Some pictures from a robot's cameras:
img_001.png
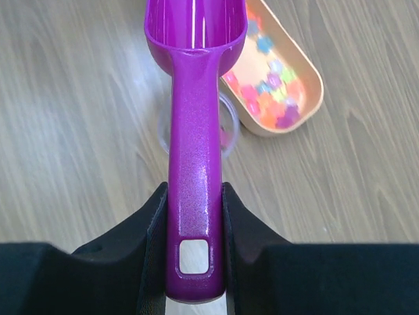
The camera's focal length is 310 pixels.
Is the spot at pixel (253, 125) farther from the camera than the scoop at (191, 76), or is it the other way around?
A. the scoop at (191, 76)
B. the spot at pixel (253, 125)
B. the spot at pixel (253, 125)

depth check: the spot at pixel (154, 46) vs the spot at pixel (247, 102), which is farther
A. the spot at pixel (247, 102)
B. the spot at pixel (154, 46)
A. the spot at pixel (247, 102)

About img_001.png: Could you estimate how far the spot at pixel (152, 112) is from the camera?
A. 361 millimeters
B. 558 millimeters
A. 361 millimeters

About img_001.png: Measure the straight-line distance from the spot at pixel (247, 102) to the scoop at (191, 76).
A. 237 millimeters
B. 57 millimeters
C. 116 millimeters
A. 237 millimeters

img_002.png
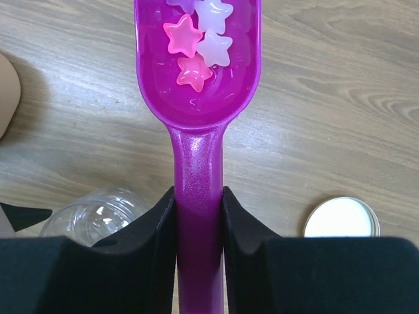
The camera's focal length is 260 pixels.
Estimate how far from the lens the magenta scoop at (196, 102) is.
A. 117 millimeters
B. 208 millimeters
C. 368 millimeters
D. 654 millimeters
A. 117 millimeters

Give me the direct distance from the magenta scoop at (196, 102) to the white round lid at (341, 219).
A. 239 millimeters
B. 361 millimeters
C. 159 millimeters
A. 239 millimeters

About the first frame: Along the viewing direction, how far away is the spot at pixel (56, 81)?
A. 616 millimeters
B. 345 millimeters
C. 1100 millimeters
B. 345 millimeters

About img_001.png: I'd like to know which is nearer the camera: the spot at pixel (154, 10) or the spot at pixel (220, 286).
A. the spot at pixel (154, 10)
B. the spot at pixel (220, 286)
B. the spot at pixel (220, 286)

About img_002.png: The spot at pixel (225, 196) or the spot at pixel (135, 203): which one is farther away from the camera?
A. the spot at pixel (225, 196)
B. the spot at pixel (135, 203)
B. the spot at pixel (135, 203)

